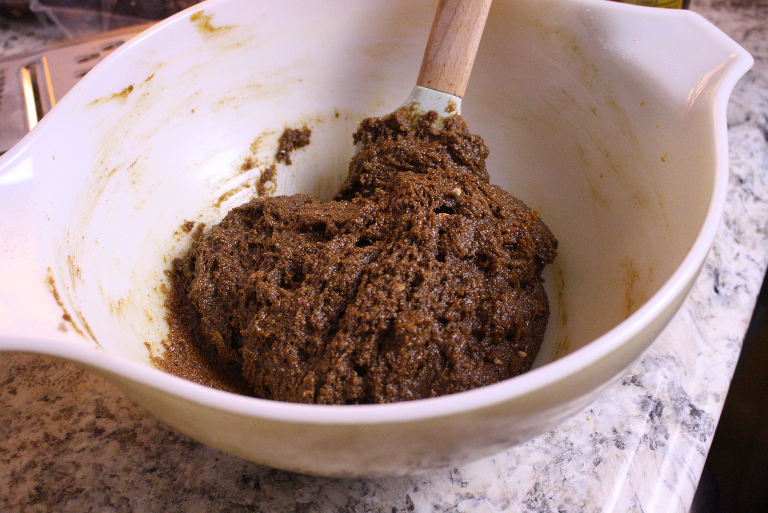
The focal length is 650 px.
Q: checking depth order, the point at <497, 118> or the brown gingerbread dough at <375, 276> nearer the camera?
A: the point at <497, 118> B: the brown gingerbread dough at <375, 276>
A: B: the brown gingerbread dough at <375, 276>
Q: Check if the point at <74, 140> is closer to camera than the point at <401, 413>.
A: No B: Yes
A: A: No
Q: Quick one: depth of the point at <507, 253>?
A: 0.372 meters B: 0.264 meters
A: B: 0.264 meters
